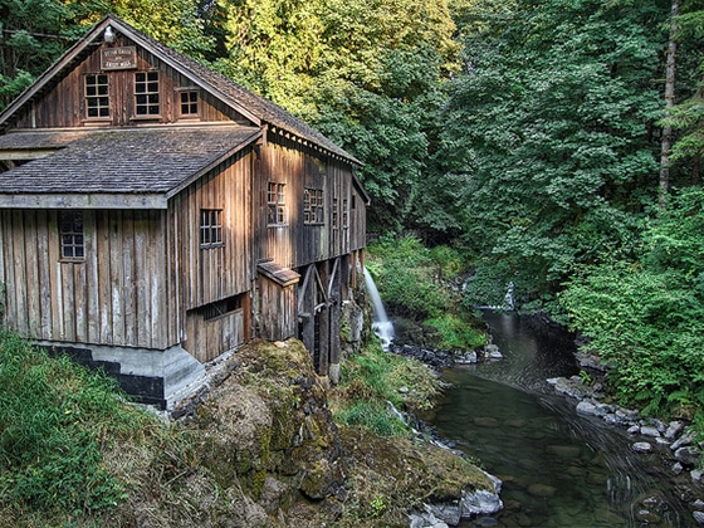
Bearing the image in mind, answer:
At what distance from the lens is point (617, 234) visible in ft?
53.0

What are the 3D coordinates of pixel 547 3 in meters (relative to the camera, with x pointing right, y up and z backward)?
(7.18, 9.59, -18.55)

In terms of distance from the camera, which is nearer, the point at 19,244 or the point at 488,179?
the point at 19,244

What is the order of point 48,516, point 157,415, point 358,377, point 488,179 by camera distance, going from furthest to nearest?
point 488,179, point 358,377, point 157,415, point 48,516

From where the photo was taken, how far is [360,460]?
10109 millimetres

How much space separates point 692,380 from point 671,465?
263cm

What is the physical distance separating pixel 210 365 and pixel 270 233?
368 centimetres

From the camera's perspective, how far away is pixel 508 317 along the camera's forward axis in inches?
989

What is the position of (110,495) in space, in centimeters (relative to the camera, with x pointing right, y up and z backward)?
(-288, -276, -587)

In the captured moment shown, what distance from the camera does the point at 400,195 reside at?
93.0 ft

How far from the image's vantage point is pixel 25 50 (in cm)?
1758

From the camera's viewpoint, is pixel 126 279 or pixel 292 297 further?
pixel 292 297

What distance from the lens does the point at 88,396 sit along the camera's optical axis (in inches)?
276

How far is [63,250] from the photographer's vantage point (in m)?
8.32

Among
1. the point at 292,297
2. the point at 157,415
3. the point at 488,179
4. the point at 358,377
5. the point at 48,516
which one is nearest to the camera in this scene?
the point at 48,516

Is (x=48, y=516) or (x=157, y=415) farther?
(x=157, y=415)

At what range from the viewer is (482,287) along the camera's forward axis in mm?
20092

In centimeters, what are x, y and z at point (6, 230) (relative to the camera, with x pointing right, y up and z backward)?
(-601, 58, -855)

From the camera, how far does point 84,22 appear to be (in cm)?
1936

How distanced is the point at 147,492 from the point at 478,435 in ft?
31.6

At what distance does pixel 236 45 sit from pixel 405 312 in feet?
50.0

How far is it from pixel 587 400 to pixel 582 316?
8.55 feet

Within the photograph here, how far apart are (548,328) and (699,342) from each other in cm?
966
